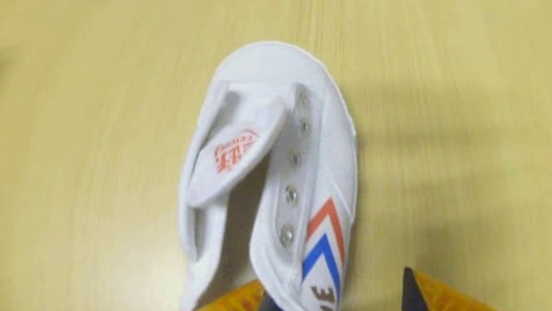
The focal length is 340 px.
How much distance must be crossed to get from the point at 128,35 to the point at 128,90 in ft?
0.24

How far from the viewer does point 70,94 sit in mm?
251

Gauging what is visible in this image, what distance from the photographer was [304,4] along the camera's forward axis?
28.9 cm

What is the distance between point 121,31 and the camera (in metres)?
0.28

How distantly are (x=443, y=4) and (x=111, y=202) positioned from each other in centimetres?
36.8

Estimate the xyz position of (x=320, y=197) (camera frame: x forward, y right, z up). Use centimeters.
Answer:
(16.3, 2.1, -2.3)

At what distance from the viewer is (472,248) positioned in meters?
0.19

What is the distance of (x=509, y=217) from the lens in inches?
7.90

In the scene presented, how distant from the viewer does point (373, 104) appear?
242 mm

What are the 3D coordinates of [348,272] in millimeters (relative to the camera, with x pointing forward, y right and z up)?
(194, 41, -82)

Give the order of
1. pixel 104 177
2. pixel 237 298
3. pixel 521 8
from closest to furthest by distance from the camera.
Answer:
pixel 237 298
pixel 104 177
pixel 521 8

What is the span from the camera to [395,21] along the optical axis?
28.0 centimetres

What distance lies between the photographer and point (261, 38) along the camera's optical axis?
0.27 metres

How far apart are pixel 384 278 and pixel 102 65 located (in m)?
0.29

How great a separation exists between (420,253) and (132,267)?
0.622 feet

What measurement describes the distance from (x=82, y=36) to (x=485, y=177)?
38.8cm

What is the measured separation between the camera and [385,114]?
23.8 cm

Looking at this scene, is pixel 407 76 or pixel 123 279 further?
pixel 407 76

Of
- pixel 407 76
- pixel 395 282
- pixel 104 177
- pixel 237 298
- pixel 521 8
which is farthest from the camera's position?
pixel 521 8

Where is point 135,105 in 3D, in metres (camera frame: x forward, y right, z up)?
(0.247, -0.111, 0.043)

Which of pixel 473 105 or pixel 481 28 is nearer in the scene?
pixel 473 105

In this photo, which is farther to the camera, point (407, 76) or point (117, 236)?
point (407, 76)

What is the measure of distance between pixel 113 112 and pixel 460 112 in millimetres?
273
